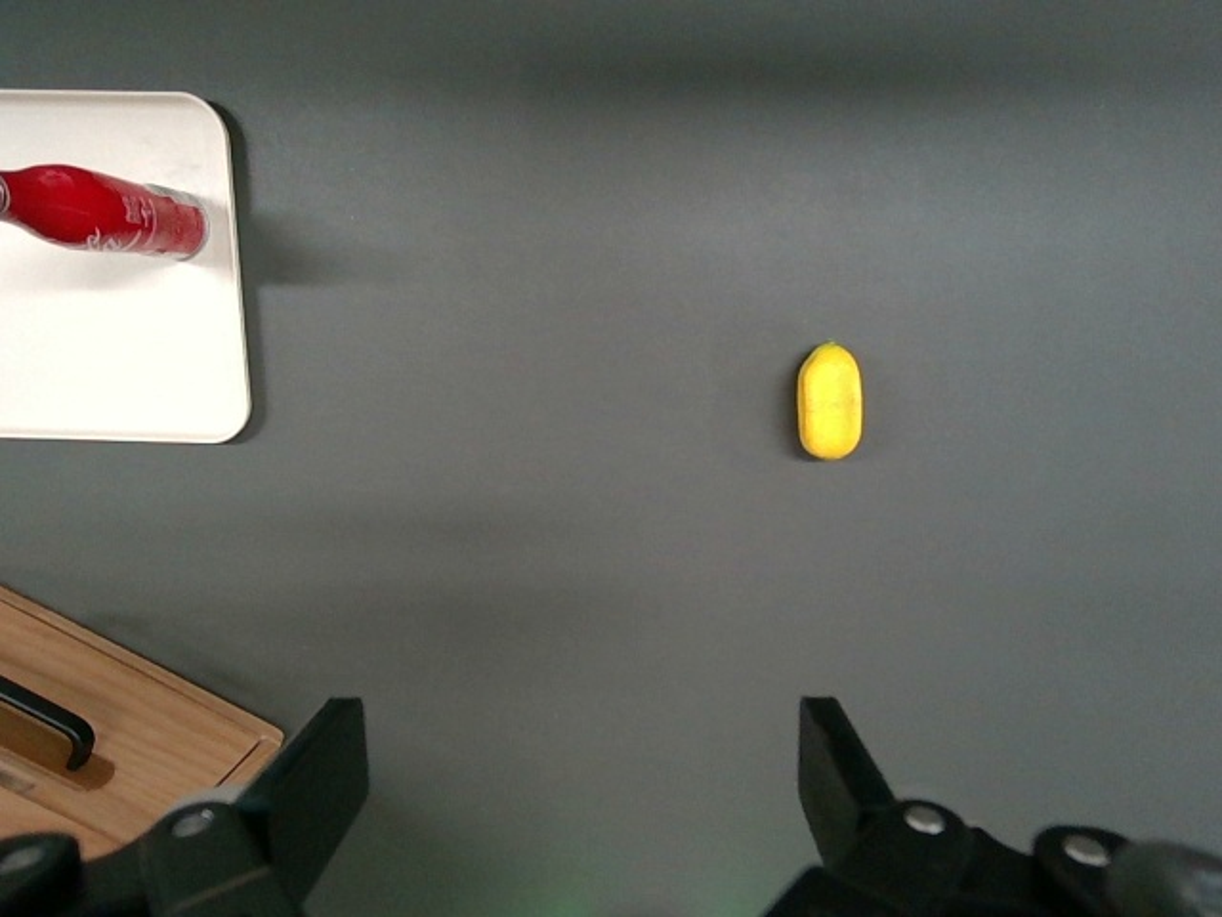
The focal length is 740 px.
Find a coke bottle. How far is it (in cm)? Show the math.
Pixel: (79, 209)
Endpoints: (92, 249), (110, 176)
Size in pixels = √((110 - 92)² + (249 - 176)²) = 75 px
Actual size ≈ 4.9 cm
Distance from the camera = focal length · actual size / size in pixels = 740 · 4.9 / 75 = 48.3 cm
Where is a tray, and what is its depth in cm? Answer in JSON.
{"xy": [121, 344], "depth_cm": 59.1}
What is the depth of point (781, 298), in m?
0.57
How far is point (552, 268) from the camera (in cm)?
56.9
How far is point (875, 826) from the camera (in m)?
0.10
